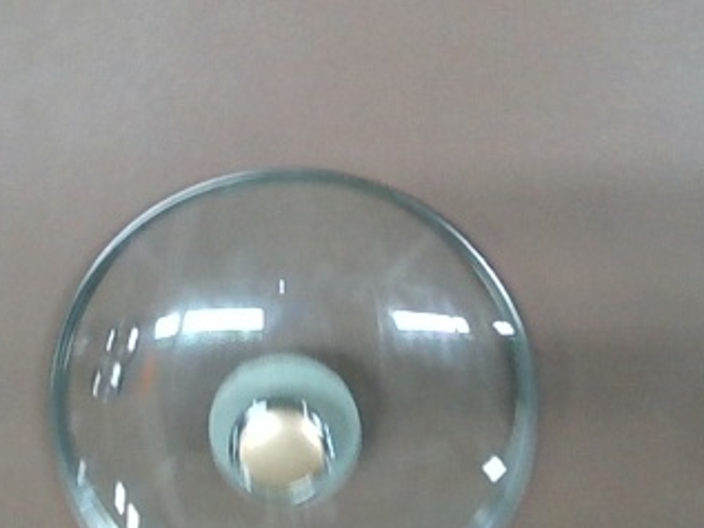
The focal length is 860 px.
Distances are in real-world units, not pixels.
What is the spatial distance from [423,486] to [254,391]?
102 mm

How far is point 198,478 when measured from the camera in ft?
1.42

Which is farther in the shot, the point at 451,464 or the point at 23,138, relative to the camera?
the point at 451,464

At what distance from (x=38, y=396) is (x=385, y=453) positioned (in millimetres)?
176

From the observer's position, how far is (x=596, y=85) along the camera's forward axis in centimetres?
41.5

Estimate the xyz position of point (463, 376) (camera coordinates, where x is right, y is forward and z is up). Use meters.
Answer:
(0.054, 0.431, -0.055)

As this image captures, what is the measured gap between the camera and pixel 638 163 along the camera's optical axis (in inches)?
16.57

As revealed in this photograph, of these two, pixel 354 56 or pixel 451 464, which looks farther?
pixel 451 464

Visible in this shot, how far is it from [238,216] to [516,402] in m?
0.17

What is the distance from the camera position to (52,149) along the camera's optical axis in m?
0.41

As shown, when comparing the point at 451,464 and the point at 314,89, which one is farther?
the point at 451,464

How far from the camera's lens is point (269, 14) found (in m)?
0.40

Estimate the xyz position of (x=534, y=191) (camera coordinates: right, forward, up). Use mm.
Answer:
(87, 421, 35)

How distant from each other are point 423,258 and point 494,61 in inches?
3.92

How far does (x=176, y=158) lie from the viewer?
0.41 m

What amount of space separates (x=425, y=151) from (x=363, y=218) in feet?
0.14

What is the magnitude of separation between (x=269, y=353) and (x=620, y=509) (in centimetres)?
19.4

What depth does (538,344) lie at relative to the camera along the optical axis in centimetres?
43.2

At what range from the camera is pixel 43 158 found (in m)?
0.41

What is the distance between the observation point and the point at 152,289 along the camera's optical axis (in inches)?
16.50

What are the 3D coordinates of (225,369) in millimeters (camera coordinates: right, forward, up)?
(-63, 426, -52)
